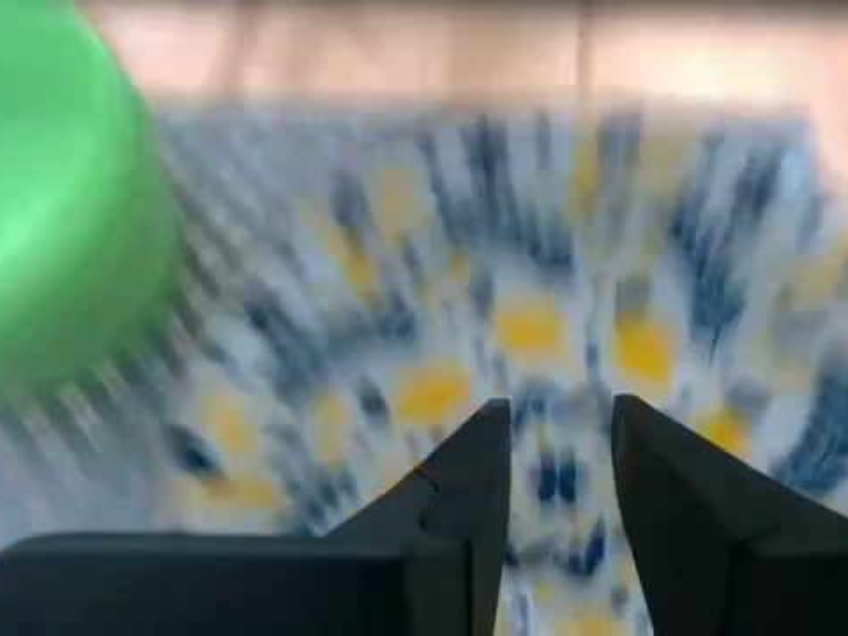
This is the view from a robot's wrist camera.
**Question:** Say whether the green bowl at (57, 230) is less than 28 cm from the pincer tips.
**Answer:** Yes

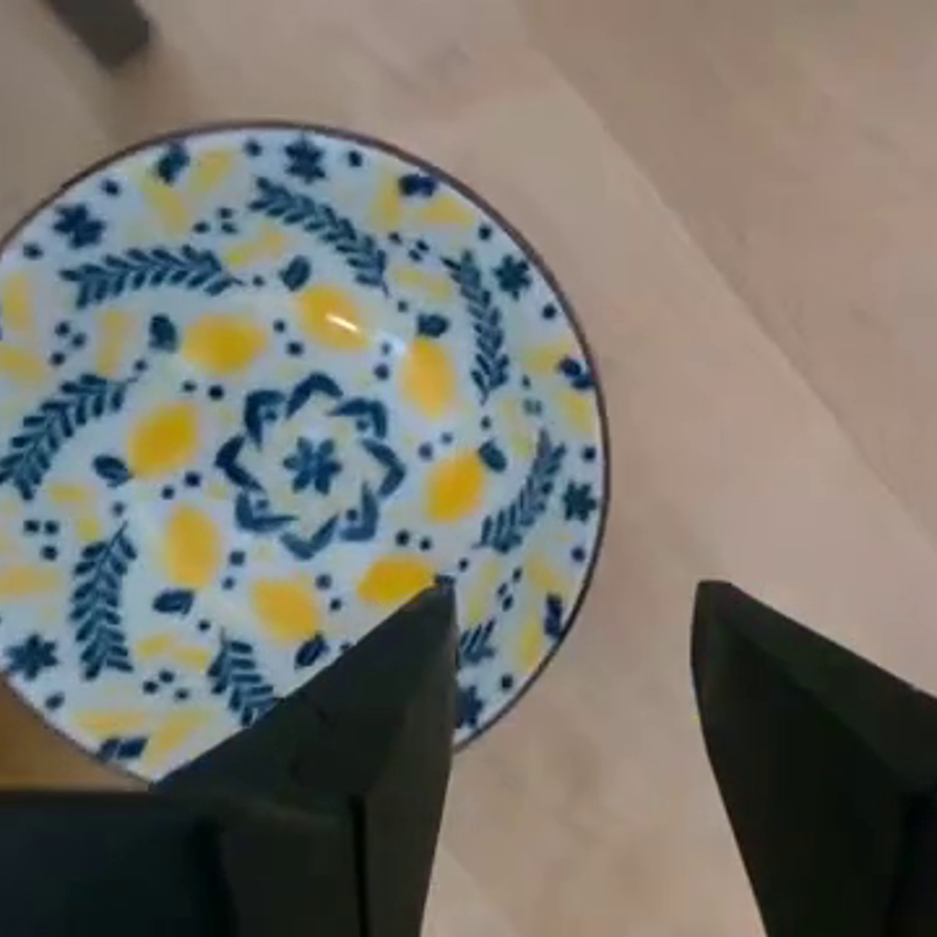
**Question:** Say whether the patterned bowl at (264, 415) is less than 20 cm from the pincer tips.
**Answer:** Yes

